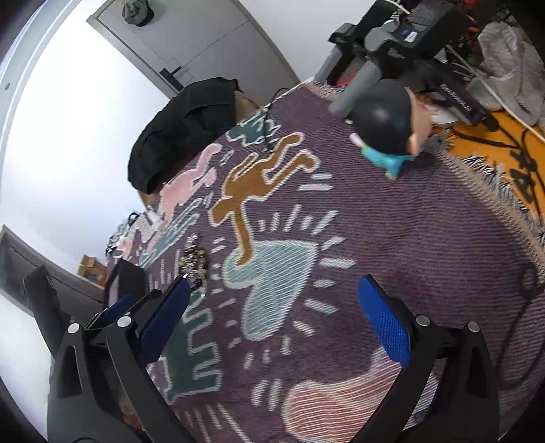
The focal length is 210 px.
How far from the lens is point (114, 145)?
4.315 ft

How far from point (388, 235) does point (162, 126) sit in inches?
28.12

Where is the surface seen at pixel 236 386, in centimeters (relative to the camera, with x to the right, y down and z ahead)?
(-3.4, 15.8, 14.9)

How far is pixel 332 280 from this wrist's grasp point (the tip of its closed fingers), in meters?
0.061

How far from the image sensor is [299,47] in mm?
1003

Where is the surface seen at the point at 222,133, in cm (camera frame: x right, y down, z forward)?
(-14.8, -25.3, 57.5)

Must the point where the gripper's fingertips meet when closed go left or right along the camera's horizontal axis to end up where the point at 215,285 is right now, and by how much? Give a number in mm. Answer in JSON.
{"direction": "left", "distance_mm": 70}

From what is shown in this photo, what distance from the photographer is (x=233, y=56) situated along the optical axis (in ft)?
3.995

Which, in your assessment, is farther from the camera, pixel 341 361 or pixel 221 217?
pixel 221 217

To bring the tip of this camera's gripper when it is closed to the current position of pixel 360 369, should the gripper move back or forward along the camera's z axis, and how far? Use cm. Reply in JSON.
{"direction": "back", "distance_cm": 1.9}

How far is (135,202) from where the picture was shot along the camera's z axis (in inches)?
67.66

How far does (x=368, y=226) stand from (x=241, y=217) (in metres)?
0.163

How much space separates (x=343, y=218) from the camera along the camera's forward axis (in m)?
0.188

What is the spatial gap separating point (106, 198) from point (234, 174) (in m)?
1.964

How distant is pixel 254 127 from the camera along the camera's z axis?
0.393 metres

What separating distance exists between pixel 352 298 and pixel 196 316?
0.185 meters

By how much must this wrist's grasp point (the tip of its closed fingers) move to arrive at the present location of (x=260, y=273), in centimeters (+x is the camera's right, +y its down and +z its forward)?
(-1.4, 2.0, 8.1)

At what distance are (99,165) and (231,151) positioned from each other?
1.769 metres

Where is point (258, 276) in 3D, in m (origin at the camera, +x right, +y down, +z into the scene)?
(-0.015, 0.059, 0.209)

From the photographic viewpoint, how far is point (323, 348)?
134 millimetres

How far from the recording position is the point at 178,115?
0.580 metres

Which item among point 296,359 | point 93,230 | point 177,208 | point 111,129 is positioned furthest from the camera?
point 93,230

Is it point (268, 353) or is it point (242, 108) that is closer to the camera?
point (268, 353)

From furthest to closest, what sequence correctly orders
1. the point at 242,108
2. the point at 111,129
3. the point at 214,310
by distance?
the point at 111,129 → the point at 242,108 → the point at 214,310

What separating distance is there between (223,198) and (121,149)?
66.28 inches

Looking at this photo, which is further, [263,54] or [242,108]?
[263,54]

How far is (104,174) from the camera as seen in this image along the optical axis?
4.637 ft
